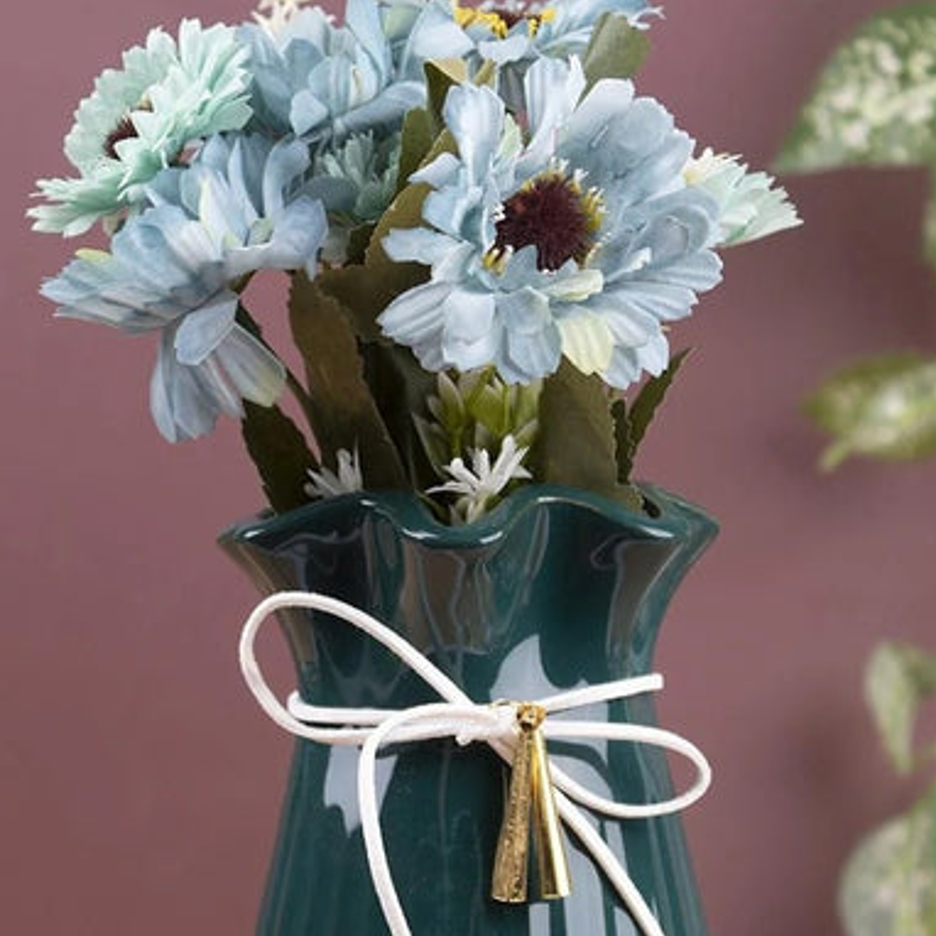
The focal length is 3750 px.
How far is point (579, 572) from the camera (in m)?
0.703
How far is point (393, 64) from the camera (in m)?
0.698
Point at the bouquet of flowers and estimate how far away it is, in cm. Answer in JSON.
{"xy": [405, 234], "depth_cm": 66.2}
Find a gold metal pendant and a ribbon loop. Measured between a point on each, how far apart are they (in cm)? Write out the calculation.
Gold metal pendant: pixel (530, 819), depth ≈ 69.0 cm
Ribbon loop: pixel (530, 790), depth ≈ 69.0 cm
Gap across the image ≈ 0.5 cm
Depth gap = 69.0 - 69.0 = 0.0 cm
Straight-line distance = √(gap across the image² + depth gap²) = √(0.5² + 0.0²) = 0.5 cm
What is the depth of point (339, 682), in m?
0.716
